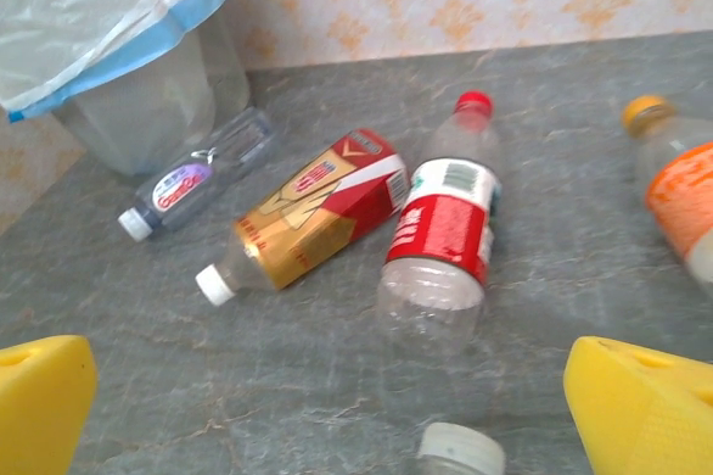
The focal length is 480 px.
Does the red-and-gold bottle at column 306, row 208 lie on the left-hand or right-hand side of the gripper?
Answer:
left
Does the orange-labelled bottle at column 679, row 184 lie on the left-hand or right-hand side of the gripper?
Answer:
right
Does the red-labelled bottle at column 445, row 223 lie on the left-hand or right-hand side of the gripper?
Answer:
right
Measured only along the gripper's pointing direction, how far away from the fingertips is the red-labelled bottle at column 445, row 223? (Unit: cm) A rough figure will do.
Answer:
19
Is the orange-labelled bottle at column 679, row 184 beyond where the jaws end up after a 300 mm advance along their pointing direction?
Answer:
No.
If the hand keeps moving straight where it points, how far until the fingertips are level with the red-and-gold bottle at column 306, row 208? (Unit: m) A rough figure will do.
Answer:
0.24
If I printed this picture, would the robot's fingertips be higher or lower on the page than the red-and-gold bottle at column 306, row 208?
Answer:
Lower.
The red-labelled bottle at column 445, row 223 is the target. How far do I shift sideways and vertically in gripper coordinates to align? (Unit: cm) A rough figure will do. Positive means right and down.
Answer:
(8, 9)
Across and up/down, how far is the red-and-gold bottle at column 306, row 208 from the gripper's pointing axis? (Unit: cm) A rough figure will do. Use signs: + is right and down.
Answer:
(-2, 10)
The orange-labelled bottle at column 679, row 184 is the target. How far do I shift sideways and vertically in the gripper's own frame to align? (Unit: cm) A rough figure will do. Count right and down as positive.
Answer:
(20, 5)
